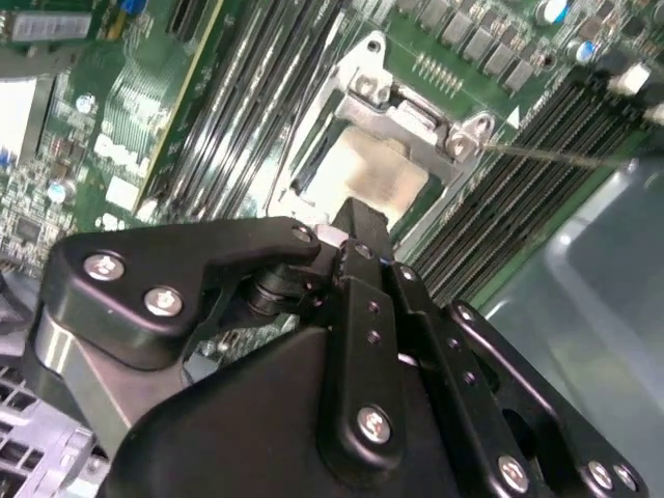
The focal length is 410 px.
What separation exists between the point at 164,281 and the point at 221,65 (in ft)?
0.394

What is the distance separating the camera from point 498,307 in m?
0.210

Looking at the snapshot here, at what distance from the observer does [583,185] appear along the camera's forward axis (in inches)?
7.28

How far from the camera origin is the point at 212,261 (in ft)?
0.287

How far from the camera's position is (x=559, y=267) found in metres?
0.189

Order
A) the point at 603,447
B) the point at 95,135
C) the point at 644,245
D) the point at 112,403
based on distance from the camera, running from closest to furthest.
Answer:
the point at 112,403 → the point at 603,447 → the point at 644,245 → the point at 95,135

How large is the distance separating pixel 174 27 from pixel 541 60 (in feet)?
0.469

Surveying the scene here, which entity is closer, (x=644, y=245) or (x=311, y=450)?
(x=311, y=450)

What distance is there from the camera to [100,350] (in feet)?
0.226

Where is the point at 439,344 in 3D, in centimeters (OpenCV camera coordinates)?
(2.5, 2.3, 9.4)

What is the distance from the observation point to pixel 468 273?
208 millimetres

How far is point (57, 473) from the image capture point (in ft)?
0.705

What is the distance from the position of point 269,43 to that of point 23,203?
147 millimetres

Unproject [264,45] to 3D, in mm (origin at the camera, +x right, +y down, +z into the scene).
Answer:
(-26, -80, 162)

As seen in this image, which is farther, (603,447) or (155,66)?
(155,66)

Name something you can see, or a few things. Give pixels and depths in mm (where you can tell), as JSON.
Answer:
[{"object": "thin socket lever wire", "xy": [560, 156]}, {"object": "cpu", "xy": [363, 171], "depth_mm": 179}]

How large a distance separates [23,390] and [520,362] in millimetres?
268

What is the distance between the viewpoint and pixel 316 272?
0.378 ft
